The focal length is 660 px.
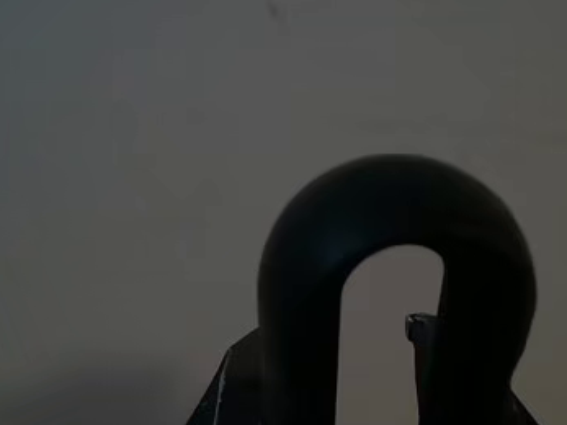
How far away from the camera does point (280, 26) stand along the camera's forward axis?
0.752 ft

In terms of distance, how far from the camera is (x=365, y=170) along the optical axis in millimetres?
66

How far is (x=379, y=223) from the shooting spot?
60mm

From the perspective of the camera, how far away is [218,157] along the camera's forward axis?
10.08 inches

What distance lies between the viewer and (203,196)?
264mm

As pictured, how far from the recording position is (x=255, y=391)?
0.075m

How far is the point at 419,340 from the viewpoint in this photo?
0.266 feet
